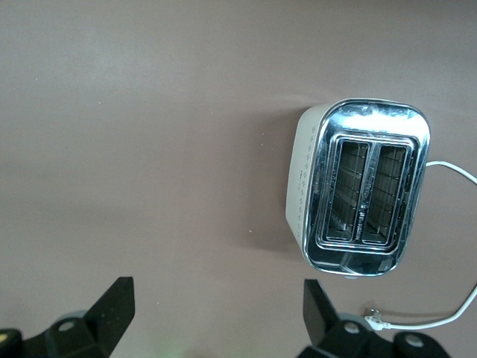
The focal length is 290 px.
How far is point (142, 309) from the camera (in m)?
0.623
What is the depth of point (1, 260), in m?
0.600
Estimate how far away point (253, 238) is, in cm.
59.4
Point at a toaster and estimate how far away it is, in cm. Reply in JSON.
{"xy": [360, 153], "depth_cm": 40.4}
